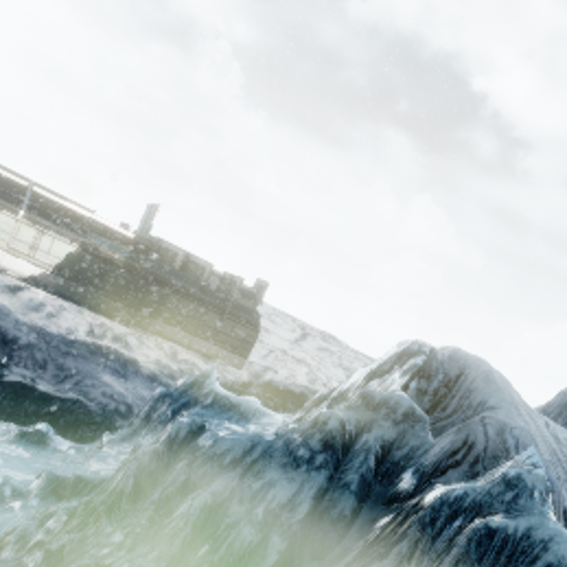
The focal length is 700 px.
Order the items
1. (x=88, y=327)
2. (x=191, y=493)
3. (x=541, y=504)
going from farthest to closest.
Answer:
(x=88, y=327) > (x=191, y=493) > (x=541, y=504)

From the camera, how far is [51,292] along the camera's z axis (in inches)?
1445

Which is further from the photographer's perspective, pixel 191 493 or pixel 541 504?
pixel 191 493

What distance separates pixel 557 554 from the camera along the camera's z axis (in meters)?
5.10

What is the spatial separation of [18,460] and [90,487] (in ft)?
8.25

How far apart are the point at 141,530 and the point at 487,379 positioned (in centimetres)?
482

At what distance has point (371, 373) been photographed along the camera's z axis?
32.6ft

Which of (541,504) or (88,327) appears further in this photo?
(88,327)

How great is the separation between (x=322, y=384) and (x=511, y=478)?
4601cm

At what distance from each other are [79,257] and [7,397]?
2309 cm

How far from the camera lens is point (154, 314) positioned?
127 feet

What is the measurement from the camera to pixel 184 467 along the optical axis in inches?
276

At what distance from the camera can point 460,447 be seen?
6921 millimetres

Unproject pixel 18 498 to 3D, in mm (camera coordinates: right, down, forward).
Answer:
(-3491, 2823, 8665)

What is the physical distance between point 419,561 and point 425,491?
2.54ft

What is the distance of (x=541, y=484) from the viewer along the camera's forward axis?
5.93 meters

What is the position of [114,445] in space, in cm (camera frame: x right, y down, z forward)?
(-278, 269, 1111)

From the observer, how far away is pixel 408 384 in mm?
8758

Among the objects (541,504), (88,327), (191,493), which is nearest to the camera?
(541,504)

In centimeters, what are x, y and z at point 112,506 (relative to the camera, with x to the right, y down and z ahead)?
(-177, 232, 686)

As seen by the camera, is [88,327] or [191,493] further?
[88,327]

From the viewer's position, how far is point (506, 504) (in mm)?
5743

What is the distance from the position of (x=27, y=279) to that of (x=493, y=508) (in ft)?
112
